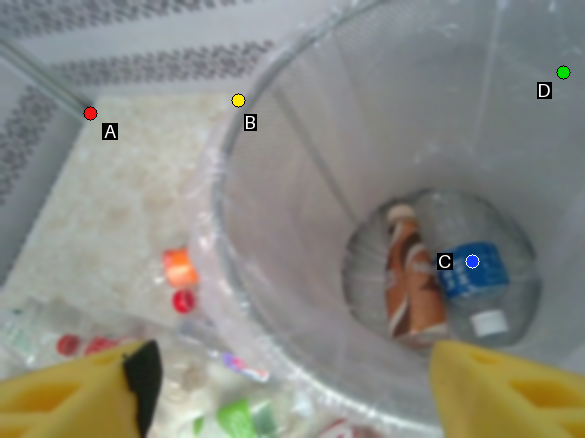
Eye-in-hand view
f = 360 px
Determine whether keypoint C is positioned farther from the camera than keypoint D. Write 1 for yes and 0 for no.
1
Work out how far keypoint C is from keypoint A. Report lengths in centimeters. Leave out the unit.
83.9
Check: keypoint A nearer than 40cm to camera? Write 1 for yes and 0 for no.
0
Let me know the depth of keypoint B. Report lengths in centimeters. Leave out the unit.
25.0
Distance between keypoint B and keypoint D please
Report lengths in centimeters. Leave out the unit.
21.0
